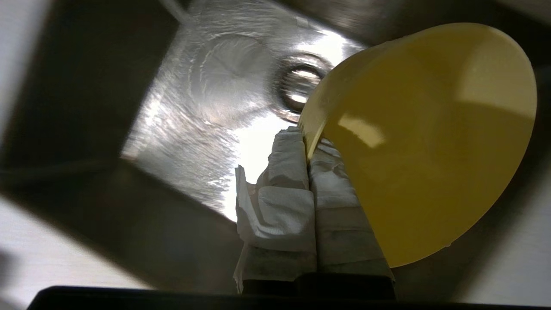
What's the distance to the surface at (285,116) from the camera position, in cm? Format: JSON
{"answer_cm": 47.5}

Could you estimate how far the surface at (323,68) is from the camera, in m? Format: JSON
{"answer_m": 0.461}

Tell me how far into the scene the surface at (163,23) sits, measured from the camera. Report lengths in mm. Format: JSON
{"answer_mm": 449}

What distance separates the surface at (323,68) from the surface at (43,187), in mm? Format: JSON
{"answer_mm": 440}

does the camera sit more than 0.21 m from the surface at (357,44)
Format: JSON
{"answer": true}

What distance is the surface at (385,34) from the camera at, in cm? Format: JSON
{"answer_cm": 40.5}

